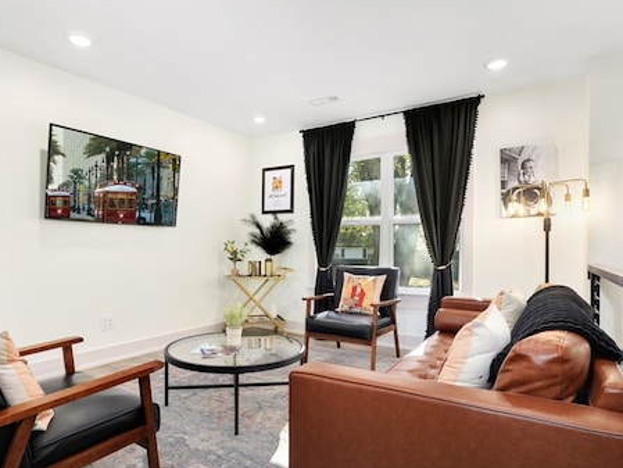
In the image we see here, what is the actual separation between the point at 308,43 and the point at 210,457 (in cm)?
276

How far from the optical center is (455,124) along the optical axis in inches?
156

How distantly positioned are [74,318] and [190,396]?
4.66 feet

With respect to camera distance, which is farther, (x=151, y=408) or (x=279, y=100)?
(x=279, y=100)

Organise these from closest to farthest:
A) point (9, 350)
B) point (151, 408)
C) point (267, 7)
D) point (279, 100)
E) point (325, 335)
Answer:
1. point (9, 350)
2. point (151, 408)
3. point (267, 7)
4. point (325, 335)
5. point (279, 100)

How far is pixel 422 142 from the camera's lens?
13.5 ft

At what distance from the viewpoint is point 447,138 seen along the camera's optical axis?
13.1 ft

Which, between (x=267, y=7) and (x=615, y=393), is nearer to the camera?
(x=615, y=393)

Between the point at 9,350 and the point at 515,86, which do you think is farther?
the point at 515,86

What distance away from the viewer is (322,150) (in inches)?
187

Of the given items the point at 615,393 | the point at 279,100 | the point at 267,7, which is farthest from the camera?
the point at 279,100

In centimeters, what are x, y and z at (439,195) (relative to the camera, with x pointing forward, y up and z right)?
(398, 37, 125)

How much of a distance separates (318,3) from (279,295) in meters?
3.42

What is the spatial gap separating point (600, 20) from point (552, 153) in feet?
3.75

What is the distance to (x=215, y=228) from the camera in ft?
15.7

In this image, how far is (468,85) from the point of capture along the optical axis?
3699 mm

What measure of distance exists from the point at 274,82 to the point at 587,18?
2289mm

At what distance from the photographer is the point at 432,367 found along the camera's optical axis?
2.03m

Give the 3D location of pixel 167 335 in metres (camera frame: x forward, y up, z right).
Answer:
(4.06, -1.09, -1.55)

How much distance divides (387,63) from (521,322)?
237 cm

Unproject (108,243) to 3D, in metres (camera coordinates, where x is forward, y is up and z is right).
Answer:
(3.61, -0.10, -1.92)

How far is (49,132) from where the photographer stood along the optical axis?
125 inches

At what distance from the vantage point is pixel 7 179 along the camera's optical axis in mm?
2940
